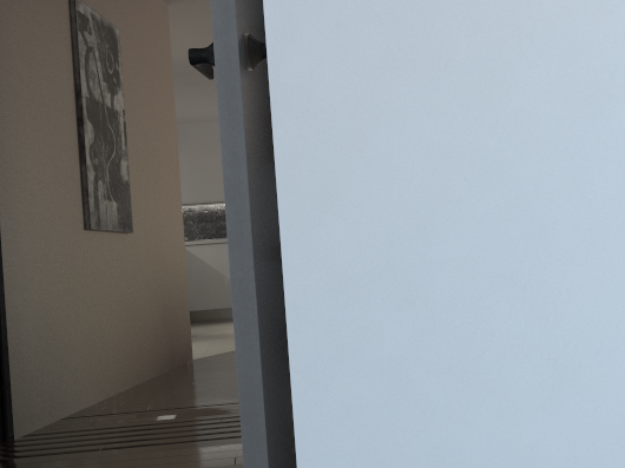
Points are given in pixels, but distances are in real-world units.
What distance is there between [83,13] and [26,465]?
262 cm

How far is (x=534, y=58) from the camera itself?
1.04m

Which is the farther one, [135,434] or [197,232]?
[197,232]

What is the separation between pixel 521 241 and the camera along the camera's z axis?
40.9 inches

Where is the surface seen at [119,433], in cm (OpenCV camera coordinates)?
(-75, 78, 410)

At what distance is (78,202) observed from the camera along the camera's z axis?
16.9 ft

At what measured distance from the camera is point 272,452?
5.60 feet

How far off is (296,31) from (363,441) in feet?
1.39

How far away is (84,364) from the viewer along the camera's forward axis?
5.04 meters

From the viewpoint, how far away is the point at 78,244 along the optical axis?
16.7 feet

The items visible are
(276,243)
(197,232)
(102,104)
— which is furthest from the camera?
(197,232)

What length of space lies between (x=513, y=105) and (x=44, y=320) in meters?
3.81

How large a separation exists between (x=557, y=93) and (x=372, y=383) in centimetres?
35

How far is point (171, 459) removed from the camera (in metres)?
3.42

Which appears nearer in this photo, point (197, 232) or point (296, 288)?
point (296, 288)

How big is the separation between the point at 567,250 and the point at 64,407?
401 cm

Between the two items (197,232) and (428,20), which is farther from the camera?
(197,232)

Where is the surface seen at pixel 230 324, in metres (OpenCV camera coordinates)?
(-0.91, 1.02, 11.71)

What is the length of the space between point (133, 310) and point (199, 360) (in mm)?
1403

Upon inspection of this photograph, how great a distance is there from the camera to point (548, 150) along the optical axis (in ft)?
3.40

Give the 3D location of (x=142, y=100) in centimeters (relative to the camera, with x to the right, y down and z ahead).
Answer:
(-105, -82, 648)

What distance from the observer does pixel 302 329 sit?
3.47 ft

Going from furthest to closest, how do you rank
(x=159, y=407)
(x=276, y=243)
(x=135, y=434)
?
1. (x=159, y=407)
2. (x=135, y=434)
3. (x=276, y=243)
